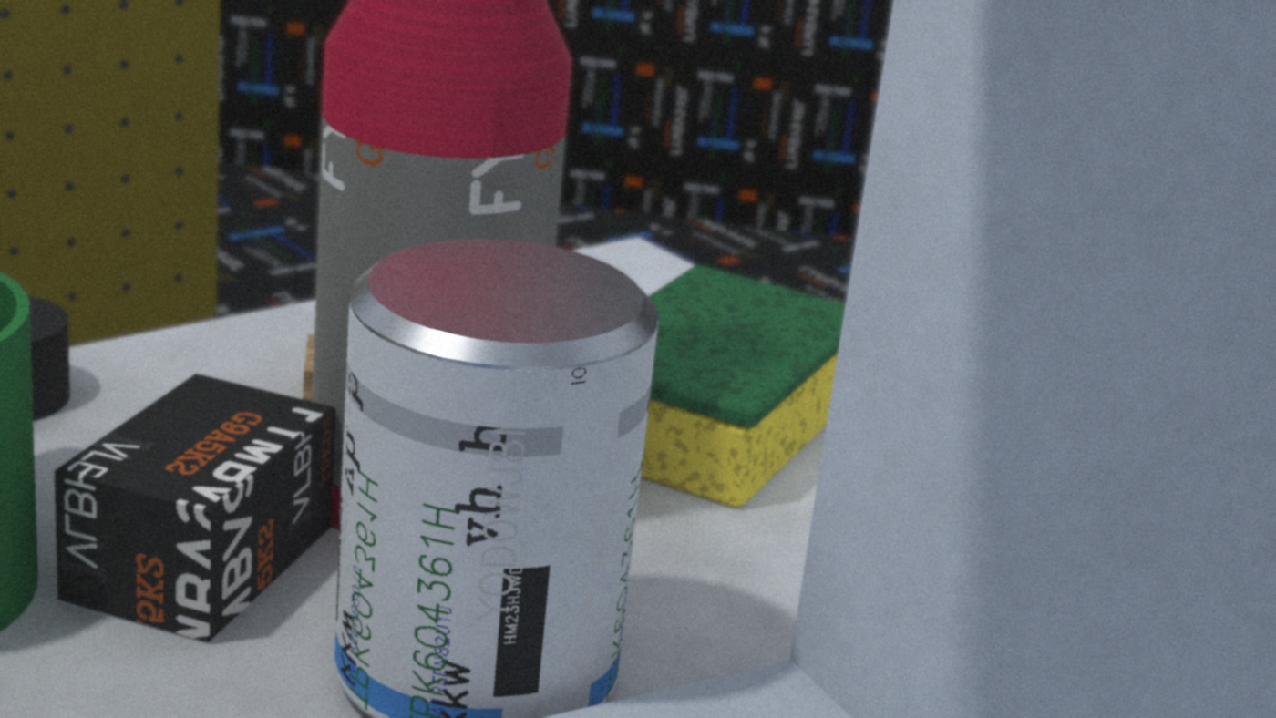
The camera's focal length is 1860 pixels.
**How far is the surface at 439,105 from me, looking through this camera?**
Maybe 49.1 cm.

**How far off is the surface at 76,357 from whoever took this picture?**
Roughly 64.3 cm from the viewpoint.

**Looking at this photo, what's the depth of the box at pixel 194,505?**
Depth: 47.5 cm.

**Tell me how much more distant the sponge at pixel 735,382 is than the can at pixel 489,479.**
I'd say 17.0 cm.

